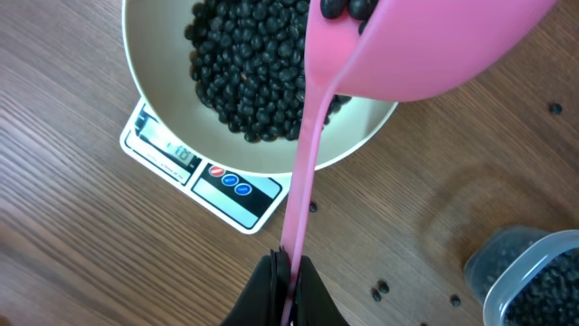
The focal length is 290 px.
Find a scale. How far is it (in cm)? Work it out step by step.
Pixel: (242, 197)
Endpoints: (124, 129), (274, 209)
Apparent size = sqrt((274 - 124)**2 + (209 - 129)**2) = 170 px
Actual size ~ 15.2 cm
Depth = focal length * actual size / apparent size = 290 * 15.2 / 170 = 25.9 cm
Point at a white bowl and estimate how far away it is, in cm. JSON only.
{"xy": [157, 19], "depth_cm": 18.6}
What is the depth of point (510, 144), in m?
0.274
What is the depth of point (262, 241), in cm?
29.5
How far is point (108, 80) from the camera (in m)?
0.271
